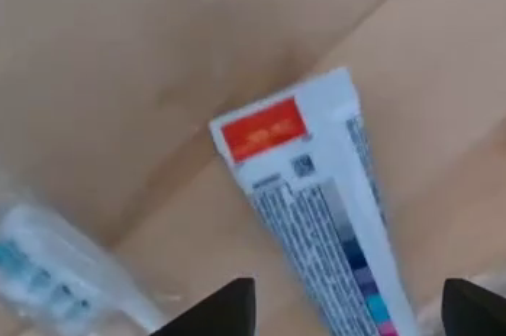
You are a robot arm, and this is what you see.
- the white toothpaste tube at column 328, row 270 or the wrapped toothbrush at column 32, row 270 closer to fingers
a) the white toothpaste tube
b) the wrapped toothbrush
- a
